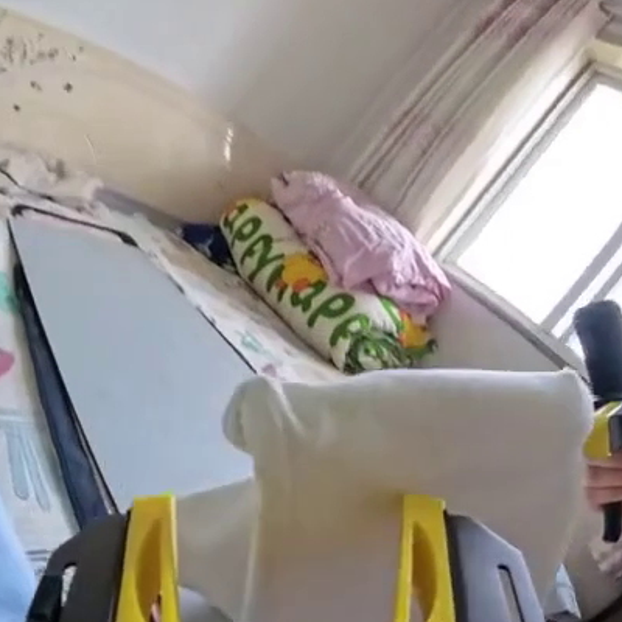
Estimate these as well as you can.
Relative to the camera, pixel (x=459, y=226) sits at a depth of 3.43 m.
The distance between the lens and pixel (x=387, y=321) is 2.46 m.
The range from the camera to pixel (x=178, y=100) is 2.96 m.
